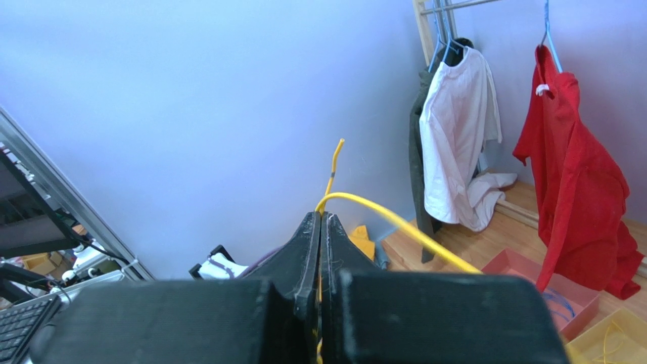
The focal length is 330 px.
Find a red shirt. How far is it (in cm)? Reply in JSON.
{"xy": [594, 256], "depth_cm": 49.9}
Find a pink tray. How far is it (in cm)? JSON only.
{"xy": [508, 263], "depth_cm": 75.2}
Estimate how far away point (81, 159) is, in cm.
68.7
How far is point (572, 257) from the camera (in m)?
0.51
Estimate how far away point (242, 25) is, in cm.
72.3
